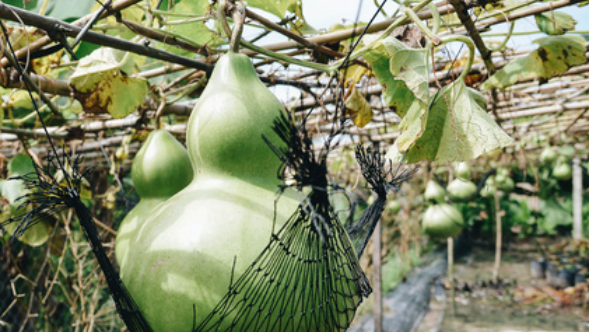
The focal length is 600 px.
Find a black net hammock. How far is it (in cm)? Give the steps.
Position in the image: (272, 283)
Endpoints: (14, 236), (356, 264)
Apparent size = sqrt((356 - 14)^2 + (264 - 236)^2) = 343 px
True size: about 40.1 cm
Distance from the camera = focal length * true size / apparent size = 600 * 40.1 / 343 = 70.1 cm
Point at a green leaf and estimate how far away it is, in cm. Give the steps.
Position in the image: (448, 129)
Endpoints: (396, 139), (494, 121)
Apparent size = sqrt((494 - 396)^2 + (139 - 121)^2) = 100 px
True size: about 14.4 cm
Distance from the camera = focal length * true size / apparent size = 600 * 14.4 / 100 = 86.4 cm
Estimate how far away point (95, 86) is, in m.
1.16
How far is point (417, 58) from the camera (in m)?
0.87
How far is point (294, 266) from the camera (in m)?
0.70
